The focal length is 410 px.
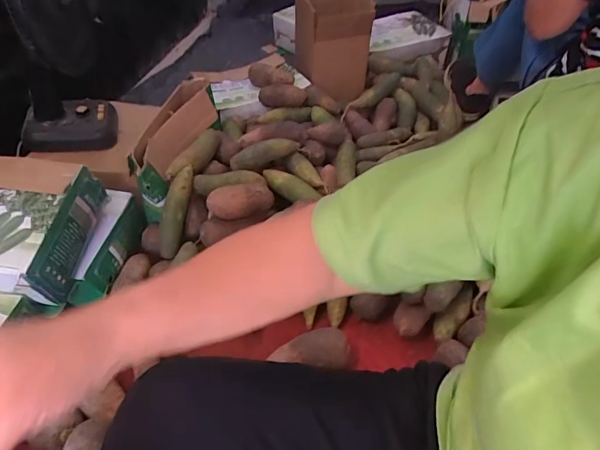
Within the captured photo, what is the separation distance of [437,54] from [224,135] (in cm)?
106.7

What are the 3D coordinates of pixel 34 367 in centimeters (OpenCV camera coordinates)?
(-14.1, 7.6, 20.0)

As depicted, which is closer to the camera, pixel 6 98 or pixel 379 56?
pixel 6 98

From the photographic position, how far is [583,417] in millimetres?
226

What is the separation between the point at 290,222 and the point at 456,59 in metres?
1.672

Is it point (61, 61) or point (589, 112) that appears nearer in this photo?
point (589, 112)

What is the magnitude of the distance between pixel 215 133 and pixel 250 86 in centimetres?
47.3

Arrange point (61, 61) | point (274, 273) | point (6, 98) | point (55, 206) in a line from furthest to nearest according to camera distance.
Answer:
point (6, 98) → point (61, 61) → point (55, 206) → point (274, 273)

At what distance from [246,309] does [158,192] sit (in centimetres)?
71.8

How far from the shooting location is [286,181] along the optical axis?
1054mm

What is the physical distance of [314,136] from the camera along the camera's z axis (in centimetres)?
122.1

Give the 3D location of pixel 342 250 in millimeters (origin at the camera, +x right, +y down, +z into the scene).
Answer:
(29, 19, 300)

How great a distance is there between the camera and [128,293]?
0.796 feet

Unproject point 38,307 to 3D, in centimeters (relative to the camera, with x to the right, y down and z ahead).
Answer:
(-52.3, 16.4, 75.9)

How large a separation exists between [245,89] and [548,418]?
4.477 ft

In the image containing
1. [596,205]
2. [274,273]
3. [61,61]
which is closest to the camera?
[596,205]

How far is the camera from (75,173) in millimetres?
845

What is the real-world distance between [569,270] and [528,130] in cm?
7.9

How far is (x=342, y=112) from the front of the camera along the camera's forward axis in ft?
4.669

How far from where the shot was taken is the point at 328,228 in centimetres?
30.0

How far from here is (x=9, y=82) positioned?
117.2 centimetres

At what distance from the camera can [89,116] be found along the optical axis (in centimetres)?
110.5

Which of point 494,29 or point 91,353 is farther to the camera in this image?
point 494,29
